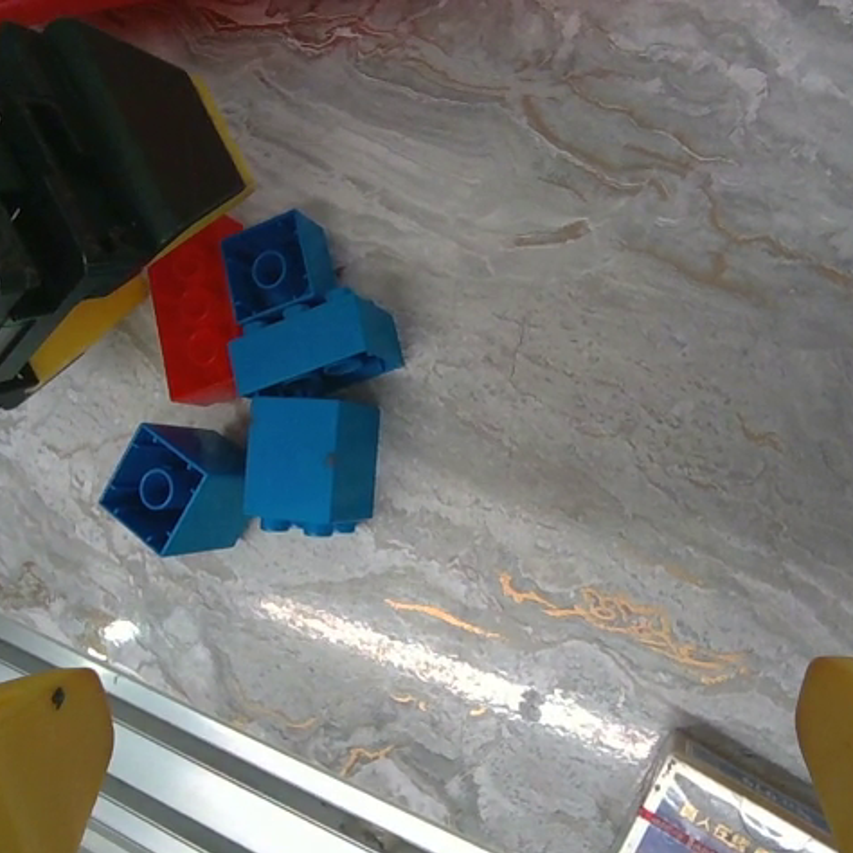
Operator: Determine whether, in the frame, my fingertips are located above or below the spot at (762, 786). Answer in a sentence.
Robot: The fingertips appear above the spot at (762, 786) in the frame.
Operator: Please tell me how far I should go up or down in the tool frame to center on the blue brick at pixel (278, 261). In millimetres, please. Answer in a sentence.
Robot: For the arm to point straight at the blue brick at pixel (278, 261), its up/down shift in gripper coordinates is 22 millimetres up.
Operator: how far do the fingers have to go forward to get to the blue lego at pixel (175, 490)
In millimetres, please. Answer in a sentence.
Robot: The remaining forward travel before the fingers are even with the blue lego at pixel (175, 490) is 125 millimetres.
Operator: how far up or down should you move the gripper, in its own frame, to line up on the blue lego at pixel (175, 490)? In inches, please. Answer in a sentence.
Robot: The TCP, moving up or down in the gripper frame to center on the blue lego at pixel (175, 490), needs to go 1.6 inches down.
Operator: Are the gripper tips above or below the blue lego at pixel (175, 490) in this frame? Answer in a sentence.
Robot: The gripper tips appear below the blue lego at pixel (175, 490) in the frame.
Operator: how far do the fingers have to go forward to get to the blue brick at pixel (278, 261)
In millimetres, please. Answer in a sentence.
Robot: The remaining forward travel before the fingers are even with the blue brick at pixel (278, 261) is 175 millimetres.
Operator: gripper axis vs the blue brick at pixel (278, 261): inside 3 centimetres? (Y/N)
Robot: N
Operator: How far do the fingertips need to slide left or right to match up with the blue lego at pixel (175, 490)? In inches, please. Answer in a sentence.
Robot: The arm's lateral step to align the jaws with the blue lego at pixel (175, 490) is 3.4 inches to the left.
